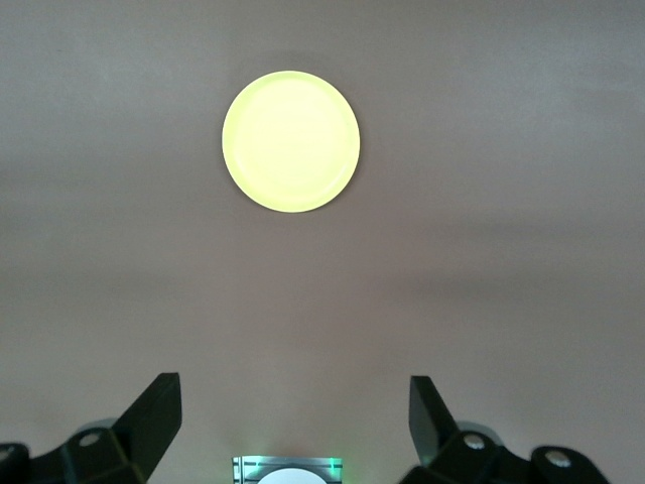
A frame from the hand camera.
### Give me the range from the camera to pixel [103, 362]. (Unit: cm) Round it. Write numbers in words.
Sixty-four centimetres

### I'm trying to figure out if pixel [98, 429] or pixel [320, 446] is closer to the camera. Which?
Pixel [98, 429]

### What's the range from the camera to pixel [392, 368]? (Unit: cm) Round it. Write numbers in words.
Sixty-four centimetres

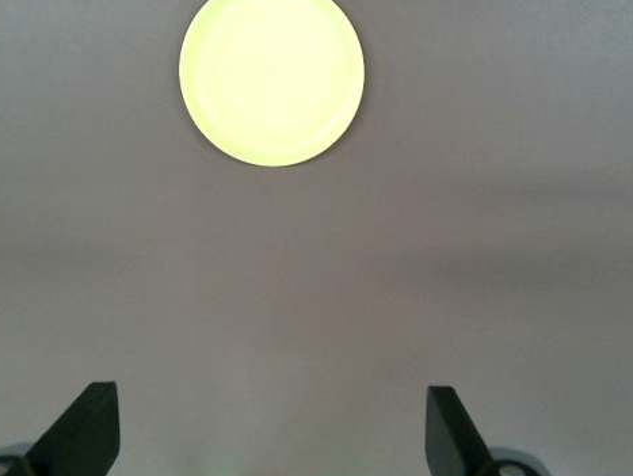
### Give me the range from the camera to pixel [319, 334]. (Unit: cm) Round it. Write numbers in words.
Sixty-three centimetres

### What's the range from the camera to pixel [91, 326]? (Unit: cm) Round it. Write numbers in words.
Sixty-three centimetres

